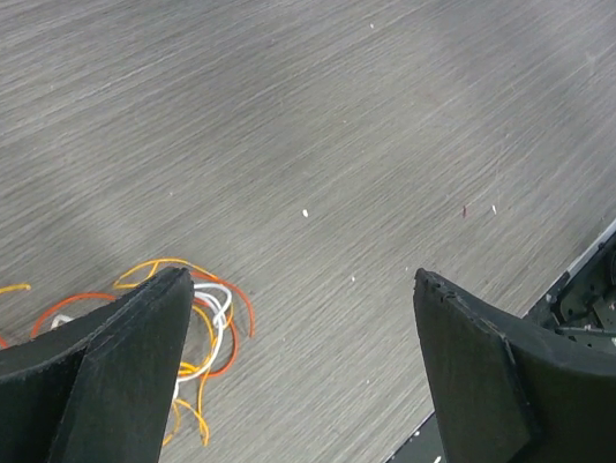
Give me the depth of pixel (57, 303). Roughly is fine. 266 millimeters.
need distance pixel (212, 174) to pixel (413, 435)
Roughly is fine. 249 millimeters.
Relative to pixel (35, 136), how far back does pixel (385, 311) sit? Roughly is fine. 83 millimeters.
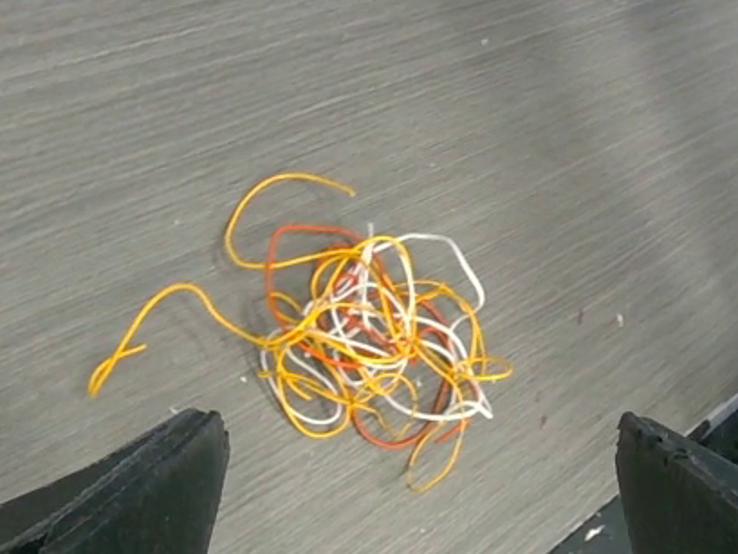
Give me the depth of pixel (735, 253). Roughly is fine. 513 millimeters.
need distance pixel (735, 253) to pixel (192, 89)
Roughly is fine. 400 millimeters.
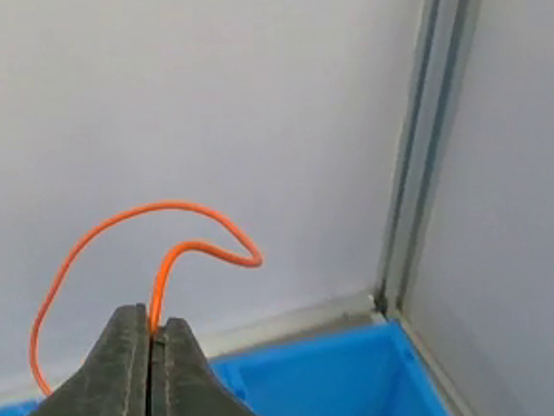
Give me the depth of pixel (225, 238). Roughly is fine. 712 millimeters.
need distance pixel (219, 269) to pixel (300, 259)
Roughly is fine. 88 millimeters.
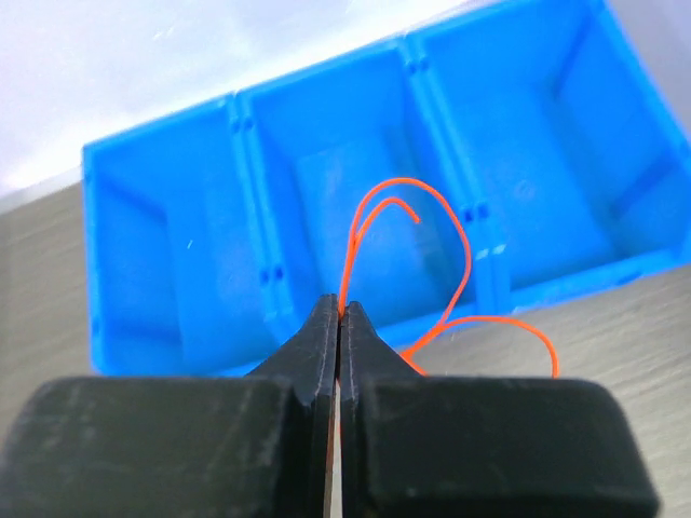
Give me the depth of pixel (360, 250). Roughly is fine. 417 millimeters.
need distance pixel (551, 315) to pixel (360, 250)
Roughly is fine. 183 millimeters.
